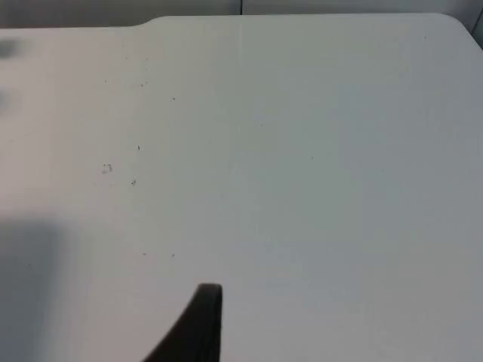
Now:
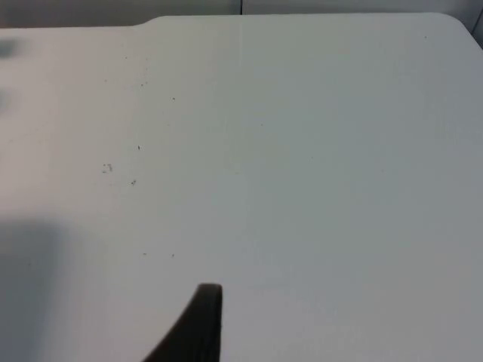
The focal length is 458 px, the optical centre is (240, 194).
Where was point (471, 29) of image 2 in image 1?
[471, 29]
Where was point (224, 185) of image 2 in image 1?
[224, 185]
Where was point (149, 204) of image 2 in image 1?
[149, 204]
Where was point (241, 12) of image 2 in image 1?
[241, 12]
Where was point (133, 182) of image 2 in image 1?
[133, 183]
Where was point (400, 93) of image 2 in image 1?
[400, 93]
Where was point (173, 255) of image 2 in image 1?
[173, 255]
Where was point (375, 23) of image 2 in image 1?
[375, 23]
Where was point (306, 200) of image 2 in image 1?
[307, 201]
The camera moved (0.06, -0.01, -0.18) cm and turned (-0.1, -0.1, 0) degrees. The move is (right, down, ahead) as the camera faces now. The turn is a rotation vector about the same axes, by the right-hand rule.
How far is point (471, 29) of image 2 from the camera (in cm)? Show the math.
In image 1: (471, 29)
Lens distortion: small
Corrected for the turn = (471, 29) rotated by (0.1, 0.1, 0) degrees = (472, 28)
Parallax in x = 472 - 471 = 1 px, too small to triangulate
Estimated depth: about 82.4 cm
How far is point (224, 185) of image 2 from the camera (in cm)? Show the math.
In image 1: (224, 185)
Lens distortion: small
Corrected for the turn = (224, 185) rotated by (0.1, 0.1, 0) degrees = (225, 184)
Parallax in x = 225 - 224 = 1 px, too small to triangulate
Estimated depth: about 50.2 cm
